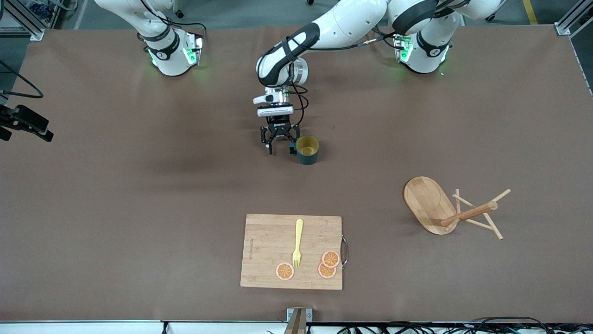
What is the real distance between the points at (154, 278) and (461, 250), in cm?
102.4
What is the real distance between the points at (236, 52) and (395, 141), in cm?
77.4
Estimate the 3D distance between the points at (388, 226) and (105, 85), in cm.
126.9
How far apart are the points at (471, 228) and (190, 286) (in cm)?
96.5
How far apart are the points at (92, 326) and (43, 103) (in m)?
0.906
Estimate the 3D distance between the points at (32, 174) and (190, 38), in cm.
81.0
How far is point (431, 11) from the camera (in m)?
0.743
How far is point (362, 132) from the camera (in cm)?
118.8
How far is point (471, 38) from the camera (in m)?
1.338
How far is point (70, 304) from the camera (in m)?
0.981
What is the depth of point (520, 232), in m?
1.039
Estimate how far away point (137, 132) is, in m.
1.199
